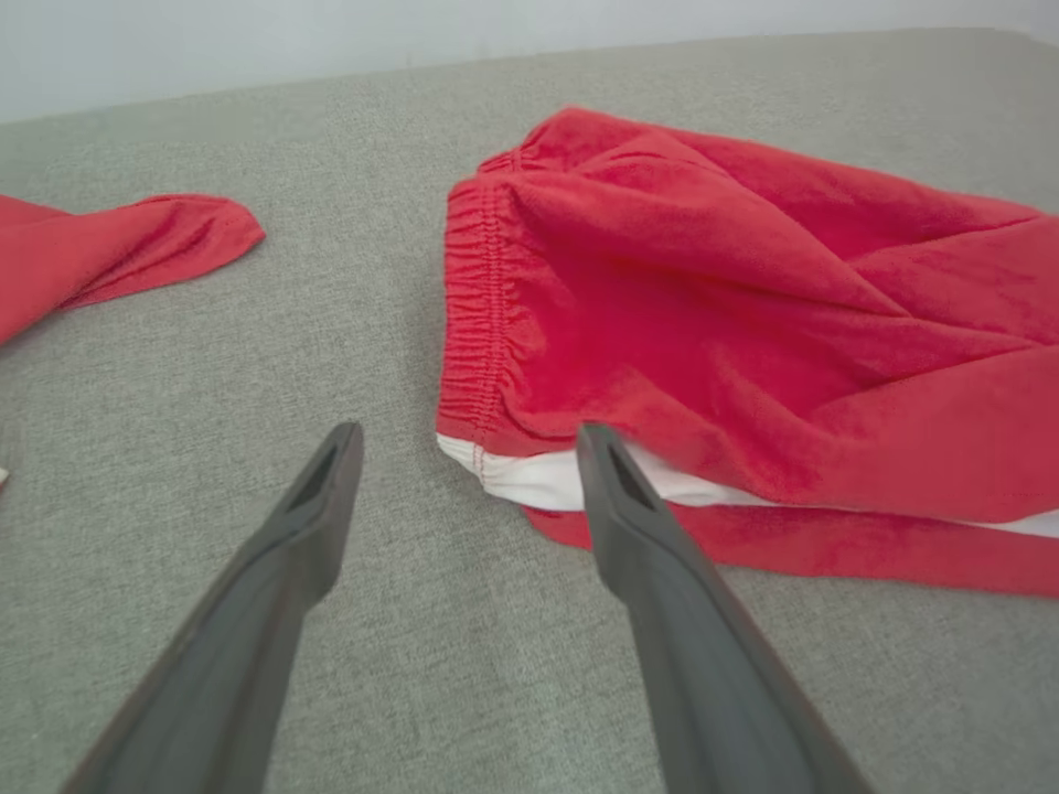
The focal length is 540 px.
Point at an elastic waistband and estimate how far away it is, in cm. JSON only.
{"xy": [478, 320], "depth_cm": 14.9}
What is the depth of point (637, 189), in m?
0.15
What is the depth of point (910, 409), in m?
0.15
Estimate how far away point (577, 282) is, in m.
0.16
